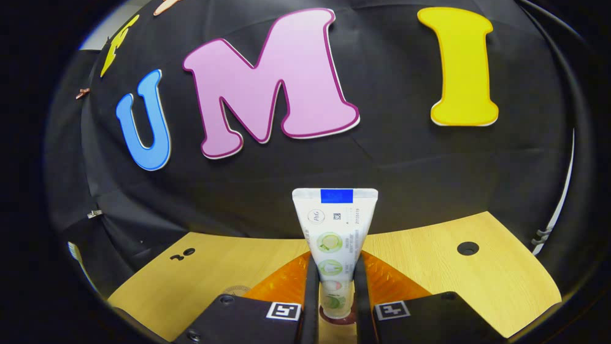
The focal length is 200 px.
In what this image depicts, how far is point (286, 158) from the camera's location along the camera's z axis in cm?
41.7

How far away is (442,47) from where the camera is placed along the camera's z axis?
23.8cm

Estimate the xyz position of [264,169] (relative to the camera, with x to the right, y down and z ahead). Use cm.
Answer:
(-9.4, -0.6, 44.1)

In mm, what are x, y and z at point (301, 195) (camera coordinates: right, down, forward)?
(-2, 15, 111)

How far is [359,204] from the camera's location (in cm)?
10.4

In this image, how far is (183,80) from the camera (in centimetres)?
36.7

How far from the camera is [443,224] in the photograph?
41.9 centimetres

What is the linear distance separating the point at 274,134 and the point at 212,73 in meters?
0.218

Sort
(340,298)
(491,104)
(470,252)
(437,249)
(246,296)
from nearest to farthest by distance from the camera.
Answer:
(246,296), (340,298), (491,104), (470,252), (437,249)

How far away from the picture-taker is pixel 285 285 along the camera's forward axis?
0.309 ft

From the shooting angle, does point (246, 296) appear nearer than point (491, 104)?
Yes

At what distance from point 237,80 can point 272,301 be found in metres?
0.414

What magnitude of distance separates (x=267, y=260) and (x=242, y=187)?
0.800 ft

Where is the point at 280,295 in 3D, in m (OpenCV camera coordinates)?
(-0.016, 0.072, 0.084)

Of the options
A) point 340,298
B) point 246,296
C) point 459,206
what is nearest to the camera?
point 246,296

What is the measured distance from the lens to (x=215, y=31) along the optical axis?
307 mm

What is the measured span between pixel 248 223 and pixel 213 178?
0.197 m

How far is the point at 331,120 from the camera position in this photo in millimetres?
362

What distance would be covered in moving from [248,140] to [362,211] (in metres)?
0.356

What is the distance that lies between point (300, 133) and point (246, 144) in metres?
0.123

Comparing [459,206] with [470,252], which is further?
[459,206]

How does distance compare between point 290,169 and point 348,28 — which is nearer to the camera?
point 348,28

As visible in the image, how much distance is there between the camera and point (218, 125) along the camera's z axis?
0.402 metres
